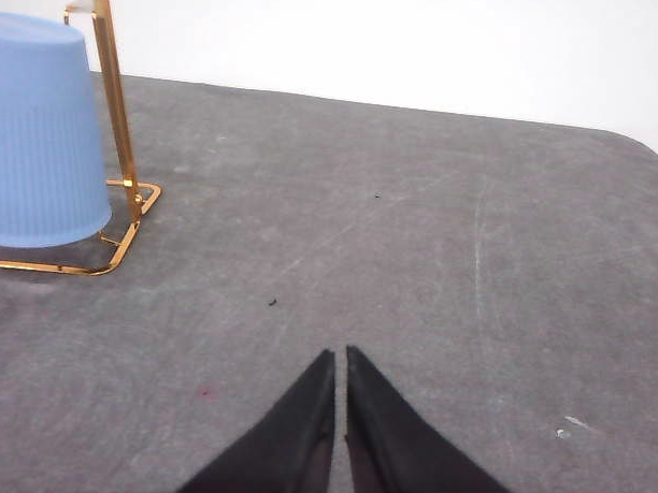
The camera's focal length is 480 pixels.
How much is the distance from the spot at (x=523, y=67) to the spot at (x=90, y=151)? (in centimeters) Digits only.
57.6
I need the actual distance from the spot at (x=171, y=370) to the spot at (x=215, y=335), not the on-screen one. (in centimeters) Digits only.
3.3
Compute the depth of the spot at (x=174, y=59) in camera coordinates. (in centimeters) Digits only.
68.5
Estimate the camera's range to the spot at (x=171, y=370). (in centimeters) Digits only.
26.1
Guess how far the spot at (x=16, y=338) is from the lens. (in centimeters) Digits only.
27.0
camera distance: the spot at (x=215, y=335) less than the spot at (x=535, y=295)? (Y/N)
Y.
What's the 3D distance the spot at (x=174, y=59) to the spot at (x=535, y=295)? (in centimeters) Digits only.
57.7
